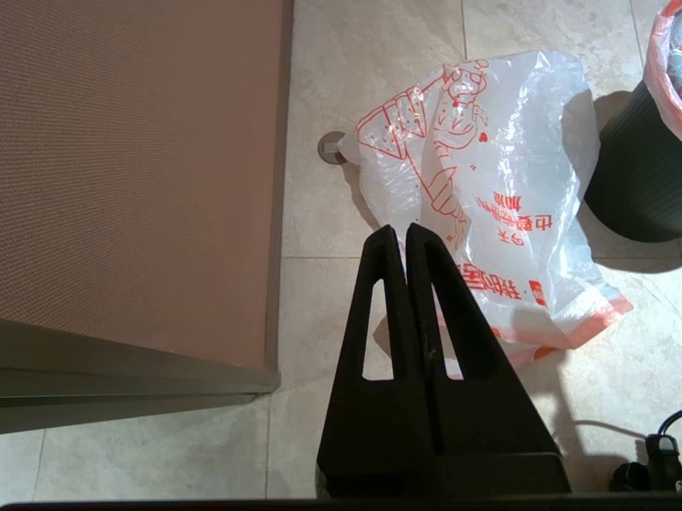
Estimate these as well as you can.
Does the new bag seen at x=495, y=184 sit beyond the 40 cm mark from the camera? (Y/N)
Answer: Y
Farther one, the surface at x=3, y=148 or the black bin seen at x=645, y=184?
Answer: the black bin seen at x=645, y=184
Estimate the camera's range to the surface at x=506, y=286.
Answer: 52.8 cm
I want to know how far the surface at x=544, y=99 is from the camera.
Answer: 64.2 cm
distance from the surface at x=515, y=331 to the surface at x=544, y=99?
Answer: 34.9 cm
